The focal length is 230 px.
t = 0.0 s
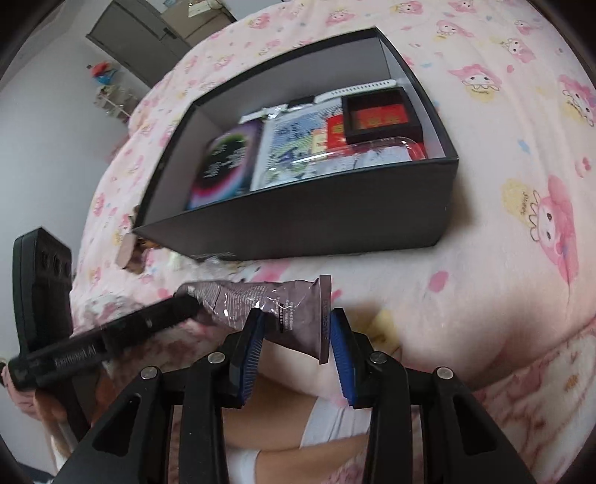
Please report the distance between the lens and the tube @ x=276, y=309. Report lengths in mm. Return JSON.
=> {"estimate_mm": 126}
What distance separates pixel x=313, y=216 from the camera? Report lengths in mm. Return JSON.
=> {"estimate_mm": 153}
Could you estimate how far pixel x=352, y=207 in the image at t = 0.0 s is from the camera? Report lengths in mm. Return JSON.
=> {"estimate_mm": 137}
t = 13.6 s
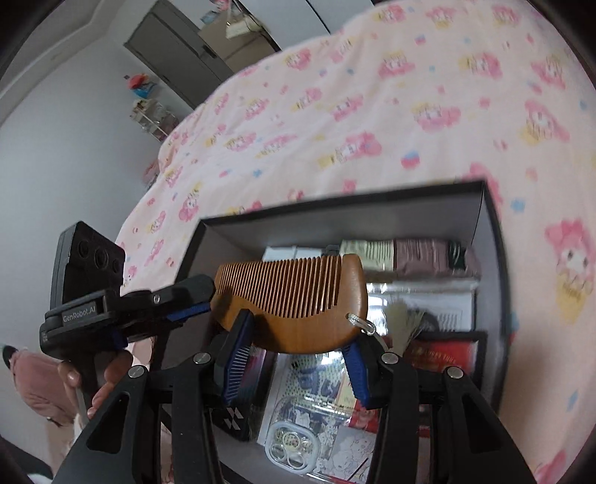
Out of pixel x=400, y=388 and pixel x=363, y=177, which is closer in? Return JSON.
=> {"estimate": "pixel x=400, y=388"}
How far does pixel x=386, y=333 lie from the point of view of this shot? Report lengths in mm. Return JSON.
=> {"estimate_mm": 159}
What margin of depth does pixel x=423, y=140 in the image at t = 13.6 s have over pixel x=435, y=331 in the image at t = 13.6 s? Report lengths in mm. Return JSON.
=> {"estimate_mm": 129}
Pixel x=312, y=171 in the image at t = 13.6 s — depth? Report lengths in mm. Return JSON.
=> {"estimate_mm": 344}
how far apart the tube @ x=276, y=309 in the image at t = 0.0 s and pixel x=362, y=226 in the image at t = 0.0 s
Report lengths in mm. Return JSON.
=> {"estimate_mm": 83}
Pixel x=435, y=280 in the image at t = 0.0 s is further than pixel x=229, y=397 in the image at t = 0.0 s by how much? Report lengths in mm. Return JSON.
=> {"estimate_mm": 79}
